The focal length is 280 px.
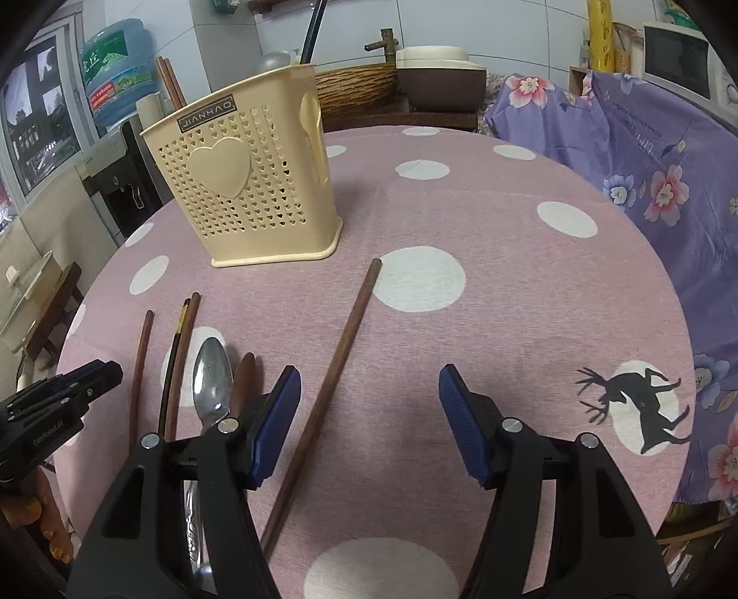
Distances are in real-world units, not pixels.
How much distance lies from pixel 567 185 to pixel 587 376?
0.918ft

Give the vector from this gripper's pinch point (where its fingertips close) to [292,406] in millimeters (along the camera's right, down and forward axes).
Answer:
(-30, 5, -30)

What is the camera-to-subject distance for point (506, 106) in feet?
1.76

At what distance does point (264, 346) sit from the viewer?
0.18 metres

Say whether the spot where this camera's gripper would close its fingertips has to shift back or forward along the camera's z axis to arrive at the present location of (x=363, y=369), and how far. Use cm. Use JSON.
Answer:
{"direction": "forward", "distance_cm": 3.2}

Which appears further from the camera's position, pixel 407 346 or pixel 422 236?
pixel 422 236

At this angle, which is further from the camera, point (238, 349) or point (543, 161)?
point (543, 161)

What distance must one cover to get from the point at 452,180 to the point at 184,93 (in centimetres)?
98.7

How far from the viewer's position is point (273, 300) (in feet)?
0.69

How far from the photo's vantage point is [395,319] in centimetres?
18.3

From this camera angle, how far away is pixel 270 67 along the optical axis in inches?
33.86

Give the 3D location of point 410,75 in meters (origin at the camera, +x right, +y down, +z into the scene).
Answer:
(0.099, -0.538, 0.528)

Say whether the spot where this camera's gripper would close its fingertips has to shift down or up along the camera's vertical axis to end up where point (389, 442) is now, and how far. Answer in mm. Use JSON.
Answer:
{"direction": "down", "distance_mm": 37}

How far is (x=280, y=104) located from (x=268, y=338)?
0.15 metres

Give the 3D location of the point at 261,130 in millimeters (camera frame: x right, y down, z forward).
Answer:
(-71, -110, 153)

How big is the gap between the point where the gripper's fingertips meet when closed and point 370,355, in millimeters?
38

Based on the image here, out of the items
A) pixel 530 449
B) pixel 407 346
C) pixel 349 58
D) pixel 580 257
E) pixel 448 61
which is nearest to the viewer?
pixel 530 449

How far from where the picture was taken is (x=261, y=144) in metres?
0.16

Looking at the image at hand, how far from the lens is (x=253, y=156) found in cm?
16.8

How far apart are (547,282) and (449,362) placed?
10.5cm

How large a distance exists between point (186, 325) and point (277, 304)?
8.5 cm

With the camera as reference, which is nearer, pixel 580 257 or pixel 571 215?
pixel 580 257

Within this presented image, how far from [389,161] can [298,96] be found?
0.807 feet

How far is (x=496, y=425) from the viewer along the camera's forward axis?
0.07m

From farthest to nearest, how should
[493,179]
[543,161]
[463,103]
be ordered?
[463,103] → [543,161] → [493,179]

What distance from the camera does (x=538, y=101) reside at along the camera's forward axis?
18.87 inches

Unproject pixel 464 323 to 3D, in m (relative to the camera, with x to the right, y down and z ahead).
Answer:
(0.060, 0.017, 0.173)
